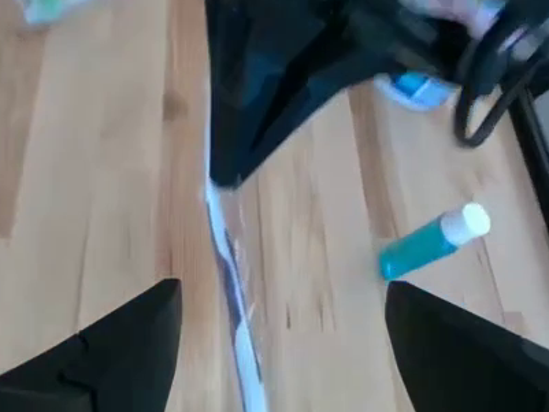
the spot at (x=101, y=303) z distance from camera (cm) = 26
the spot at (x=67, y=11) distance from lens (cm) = 34
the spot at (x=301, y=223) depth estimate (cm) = 35
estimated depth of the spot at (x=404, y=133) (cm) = 45
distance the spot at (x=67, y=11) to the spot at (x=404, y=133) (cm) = 32
